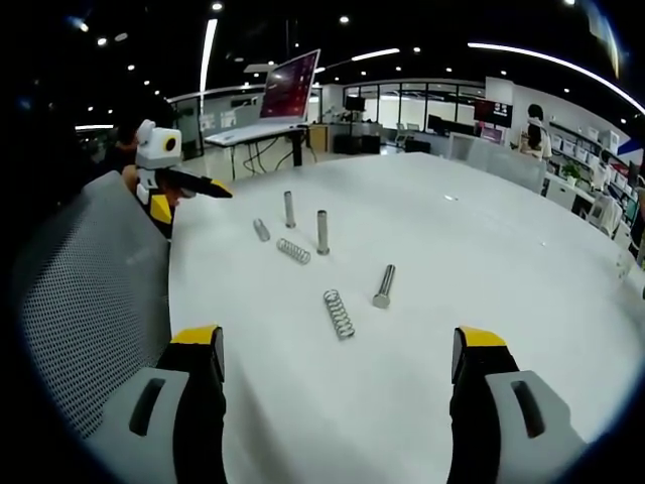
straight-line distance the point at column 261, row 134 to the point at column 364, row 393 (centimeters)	56
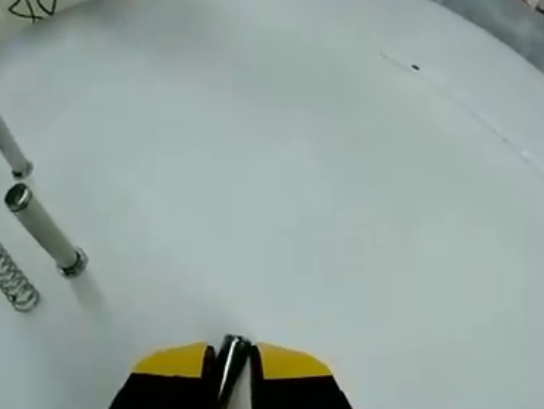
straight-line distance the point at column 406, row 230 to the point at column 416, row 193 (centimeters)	3
